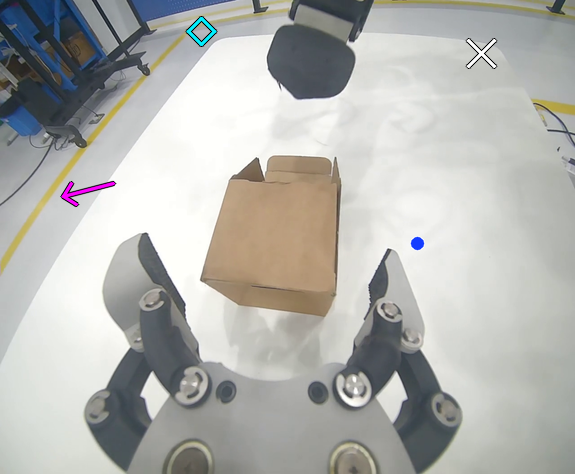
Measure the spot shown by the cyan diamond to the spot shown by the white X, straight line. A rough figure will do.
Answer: 3.0 metres
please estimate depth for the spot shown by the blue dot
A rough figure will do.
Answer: Maybe 0.2 metres.
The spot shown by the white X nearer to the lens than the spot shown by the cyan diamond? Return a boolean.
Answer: True
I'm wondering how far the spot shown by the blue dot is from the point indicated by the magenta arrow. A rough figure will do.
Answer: I get 1.9 metres.
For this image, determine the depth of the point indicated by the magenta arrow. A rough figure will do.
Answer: Looks like 1.3 metres.
